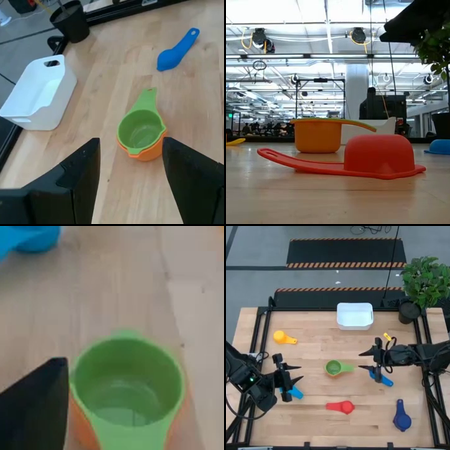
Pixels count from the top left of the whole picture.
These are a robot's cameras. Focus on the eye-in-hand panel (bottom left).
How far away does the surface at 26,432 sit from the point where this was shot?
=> 7.3 cm
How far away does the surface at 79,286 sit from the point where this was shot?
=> 43.8 cm
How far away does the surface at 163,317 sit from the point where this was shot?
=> 41.7 cm
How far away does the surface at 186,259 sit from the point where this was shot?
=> 48.1 cm
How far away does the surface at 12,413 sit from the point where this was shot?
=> 7.4 cm
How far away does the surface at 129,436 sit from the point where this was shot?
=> 26.7 cm
